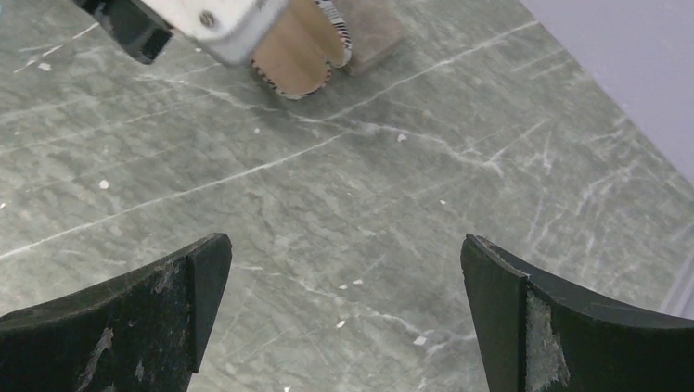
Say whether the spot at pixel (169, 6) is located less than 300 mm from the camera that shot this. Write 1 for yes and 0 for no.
1
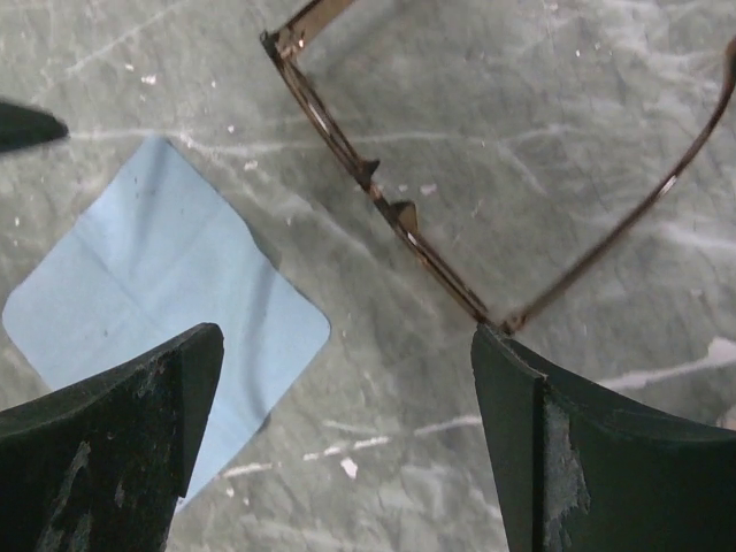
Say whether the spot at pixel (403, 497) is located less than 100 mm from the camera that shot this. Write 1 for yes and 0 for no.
0
